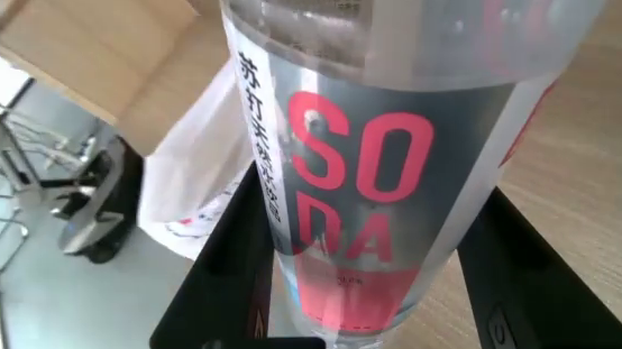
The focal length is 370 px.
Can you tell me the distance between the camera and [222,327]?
2.72 inches

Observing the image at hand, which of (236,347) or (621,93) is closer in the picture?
(236,347)

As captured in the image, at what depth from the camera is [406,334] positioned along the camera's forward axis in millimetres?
298

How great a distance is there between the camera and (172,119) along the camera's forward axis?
0.733 m

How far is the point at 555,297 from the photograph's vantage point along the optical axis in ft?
0.233

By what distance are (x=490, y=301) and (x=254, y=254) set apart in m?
0.058

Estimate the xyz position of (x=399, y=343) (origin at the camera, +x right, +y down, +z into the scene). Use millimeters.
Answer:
(73, 140, 297)

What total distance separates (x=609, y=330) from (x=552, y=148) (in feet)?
0.959

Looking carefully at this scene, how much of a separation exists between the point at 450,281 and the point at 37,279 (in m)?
2.610

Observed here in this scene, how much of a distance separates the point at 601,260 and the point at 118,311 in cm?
183.4

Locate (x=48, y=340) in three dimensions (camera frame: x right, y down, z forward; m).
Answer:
(-1.269, 0.808, 1.816)

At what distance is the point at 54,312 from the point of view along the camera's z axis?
191.9 centimetres

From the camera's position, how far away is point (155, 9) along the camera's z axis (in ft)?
2.712

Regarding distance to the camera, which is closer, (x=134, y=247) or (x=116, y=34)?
(x=116, y=34)

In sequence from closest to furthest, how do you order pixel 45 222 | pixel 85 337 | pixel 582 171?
pixel 582 171
pixel 85 337
pixel 45 222

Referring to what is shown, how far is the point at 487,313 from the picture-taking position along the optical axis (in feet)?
0.290

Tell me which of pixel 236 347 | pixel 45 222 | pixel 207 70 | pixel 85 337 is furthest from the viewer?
pixel 45 222

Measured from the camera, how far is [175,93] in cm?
79.3

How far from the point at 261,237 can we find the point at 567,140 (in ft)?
1.044

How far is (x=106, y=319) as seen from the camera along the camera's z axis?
1.663m

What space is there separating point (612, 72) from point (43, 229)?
303.9cm

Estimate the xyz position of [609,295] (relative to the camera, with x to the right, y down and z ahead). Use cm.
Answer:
(20.3, 8.3, 23.7)

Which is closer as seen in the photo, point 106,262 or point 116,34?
point 116,34
